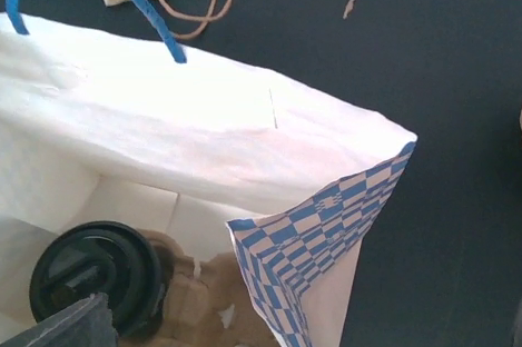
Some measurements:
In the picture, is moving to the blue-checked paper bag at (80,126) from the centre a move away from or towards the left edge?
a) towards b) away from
a

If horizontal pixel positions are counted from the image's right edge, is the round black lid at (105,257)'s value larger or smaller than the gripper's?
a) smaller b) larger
b

